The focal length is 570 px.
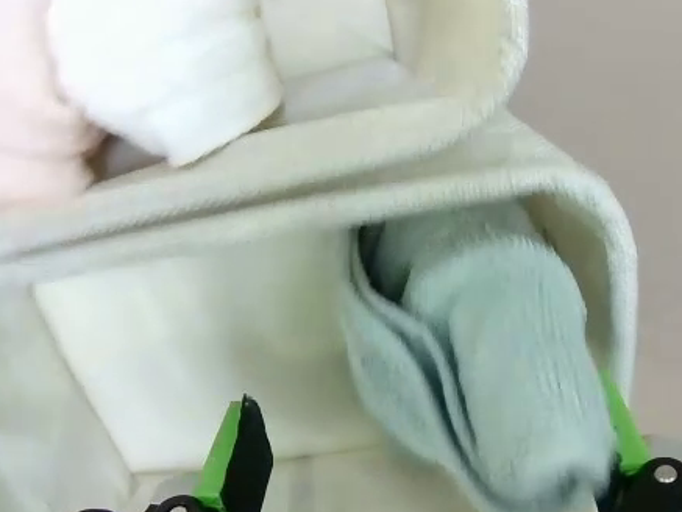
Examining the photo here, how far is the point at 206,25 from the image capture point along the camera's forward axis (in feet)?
0.59

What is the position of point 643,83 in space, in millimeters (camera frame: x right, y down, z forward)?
(156, -88, 253)

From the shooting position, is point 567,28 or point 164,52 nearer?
point 164,52

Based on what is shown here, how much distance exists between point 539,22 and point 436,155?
151 mm

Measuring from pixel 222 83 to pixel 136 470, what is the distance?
0.947ft

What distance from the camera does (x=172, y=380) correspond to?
324 mm

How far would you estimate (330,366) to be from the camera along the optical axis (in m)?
0.32

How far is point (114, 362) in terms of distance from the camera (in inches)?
12.60

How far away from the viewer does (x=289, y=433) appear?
339mm

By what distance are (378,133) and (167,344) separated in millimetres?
220

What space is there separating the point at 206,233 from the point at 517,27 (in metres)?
0.09

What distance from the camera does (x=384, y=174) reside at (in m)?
0.14

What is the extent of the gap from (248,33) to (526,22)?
0.11 meters

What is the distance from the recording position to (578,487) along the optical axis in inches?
3.90

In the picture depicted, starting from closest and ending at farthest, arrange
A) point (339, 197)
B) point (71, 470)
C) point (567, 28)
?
point (339, 197)
point (567, 28)
point (71, 470)

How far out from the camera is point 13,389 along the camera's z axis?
269mm

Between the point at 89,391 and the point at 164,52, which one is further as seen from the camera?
the point at 89,391

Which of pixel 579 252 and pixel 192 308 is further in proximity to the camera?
pixel 192 308

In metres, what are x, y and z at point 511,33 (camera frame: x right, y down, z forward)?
(0.040, -0.053, 0.124)

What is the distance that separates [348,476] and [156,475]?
5.30 inches

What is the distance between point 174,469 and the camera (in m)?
0.36

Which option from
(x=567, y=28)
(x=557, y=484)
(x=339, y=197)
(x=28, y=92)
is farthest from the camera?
(x=567, y=28)

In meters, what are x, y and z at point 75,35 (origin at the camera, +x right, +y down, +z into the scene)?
(-0.093, -0.076, 0.173)
